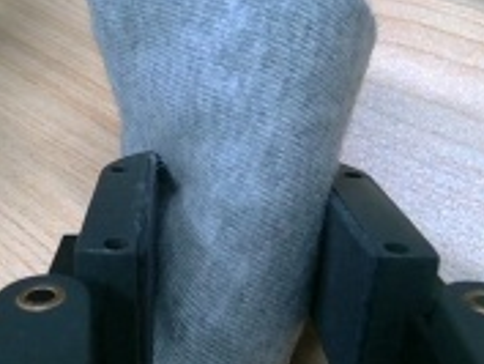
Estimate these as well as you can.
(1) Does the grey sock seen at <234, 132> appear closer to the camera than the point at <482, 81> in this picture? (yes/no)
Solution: yes
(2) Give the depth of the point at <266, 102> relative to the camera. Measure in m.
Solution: I'd say 0.078 m.
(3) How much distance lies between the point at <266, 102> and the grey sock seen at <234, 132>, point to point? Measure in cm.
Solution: Close to 0.6 cm.
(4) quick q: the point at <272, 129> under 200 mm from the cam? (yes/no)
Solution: yes
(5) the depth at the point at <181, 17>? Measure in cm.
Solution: Somewhere near 8.0 cm.
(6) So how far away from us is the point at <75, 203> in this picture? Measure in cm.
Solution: It's about 14.0 cm away.
